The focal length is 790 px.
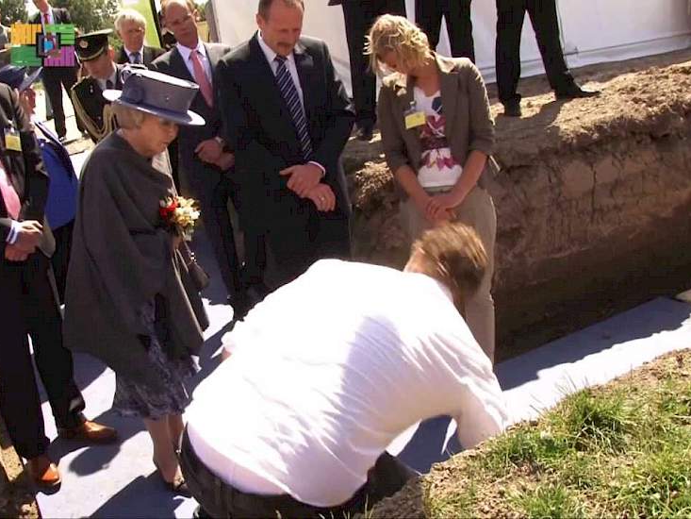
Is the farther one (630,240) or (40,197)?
(630,240)

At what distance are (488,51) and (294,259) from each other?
465cm

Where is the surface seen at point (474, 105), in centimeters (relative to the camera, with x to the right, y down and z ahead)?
(61, -73, 380)

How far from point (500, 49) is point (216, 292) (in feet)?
8.85

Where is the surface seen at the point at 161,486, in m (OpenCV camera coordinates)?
(-0.81, 1.00, 3.46)

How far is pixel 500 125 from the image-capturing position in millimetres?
5683

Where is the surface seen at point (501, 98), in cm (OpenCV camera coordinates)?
(116, -119, 596)

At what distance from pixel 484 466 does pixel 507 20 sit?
419cm

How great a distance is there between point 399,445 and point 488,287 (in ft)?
2.97

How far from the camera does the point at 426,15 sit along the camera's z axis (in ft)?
19.0

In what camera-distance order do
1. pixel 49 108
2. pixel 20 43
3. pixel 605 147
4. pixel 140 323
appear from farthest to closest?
1. pixel 49 108
2. pixel 20 43
3. pixel 605 147
4. pixel 140 323

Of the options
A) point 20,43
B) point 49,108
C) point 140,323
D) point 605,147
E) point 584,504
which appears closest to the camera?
point 584,504

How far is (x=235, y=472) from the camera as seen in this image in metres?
2.13

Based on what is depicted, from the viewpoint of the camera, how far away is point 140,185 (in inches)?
120

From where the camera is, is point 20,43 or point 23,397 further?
point 20,43

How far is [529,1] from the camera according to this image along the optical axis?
5.90 meters

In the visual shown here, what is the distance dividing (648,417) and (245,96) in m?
2.37

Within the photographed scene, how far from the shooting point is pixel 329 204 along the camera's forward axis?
4021 mm

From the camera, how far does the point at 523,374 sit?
452 cm

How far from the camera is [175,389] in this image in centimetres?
323

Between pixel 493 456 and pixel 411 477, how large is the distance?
0.86 ft

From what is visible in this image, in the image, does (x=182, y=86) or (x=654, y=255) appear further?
(x=654, y=255)

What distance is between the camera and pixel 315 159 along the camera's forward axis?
4.03 meters
